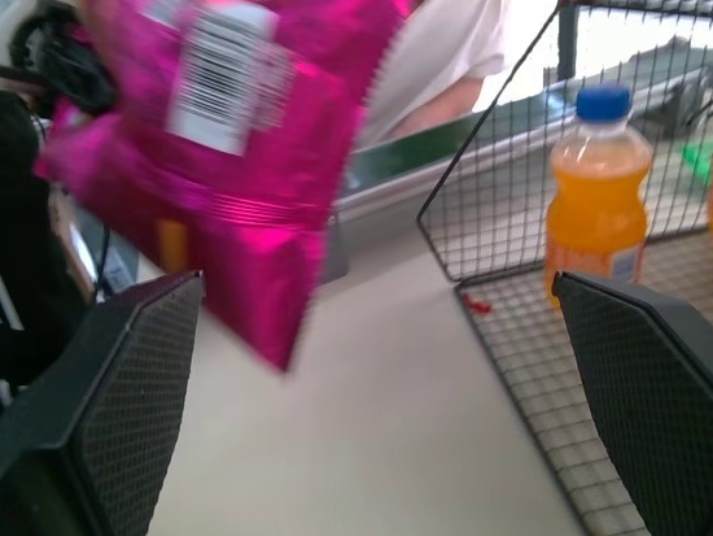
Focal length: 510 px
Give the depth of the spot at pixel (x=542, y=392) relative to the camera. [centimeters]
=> 31.9
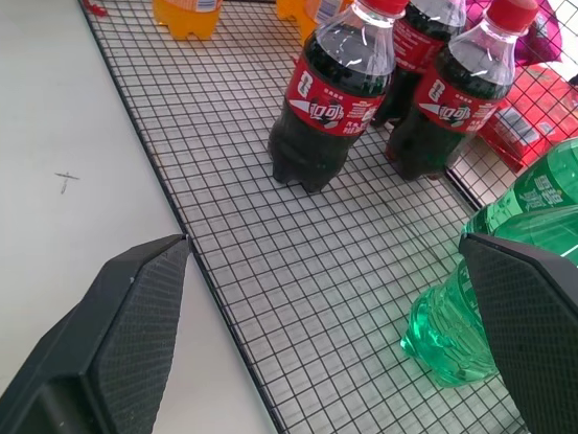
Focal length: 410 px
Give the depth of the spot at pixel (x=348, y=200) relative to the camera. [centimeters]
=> 33.4
